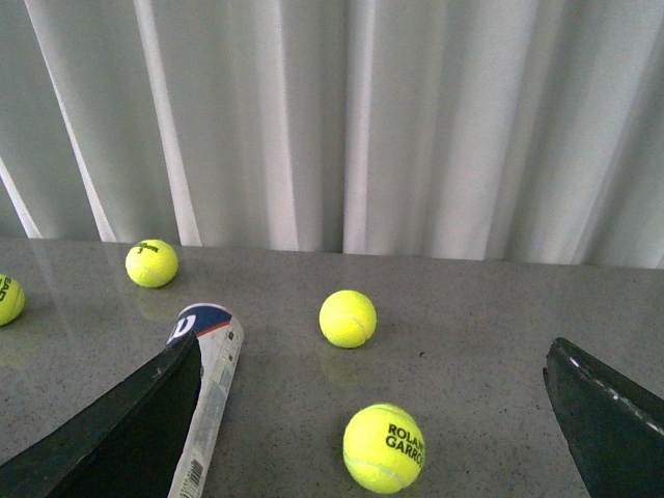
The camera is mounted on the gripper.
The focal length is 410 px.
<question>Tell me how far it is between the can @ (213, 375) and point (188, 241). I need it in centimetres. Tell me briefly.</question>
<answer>That's roughly 39.2cm.</answer>
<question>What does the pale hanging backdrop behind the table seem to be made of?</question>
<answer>Fabric</answer>
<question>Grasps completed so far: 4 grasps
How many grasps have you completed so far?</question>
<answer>I have completed 4 grasps so far.</answer>
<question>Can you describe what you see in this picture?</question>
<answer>Four yellow-green tennis balls and a long, pale object with a dark blue and red end sit on a dark grey speckled surface in front of a light grey curtain, with black gripper fingers at both sides.</answer>
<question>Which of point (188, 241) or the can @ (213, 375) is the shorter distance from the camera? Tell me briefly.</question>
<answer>Going with the can @ (213, 375).</answer>
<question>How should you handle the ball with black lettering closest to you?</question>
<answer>Close your fingers gently around its middle and keep a steady grip so it doesn't roll away.</answer>
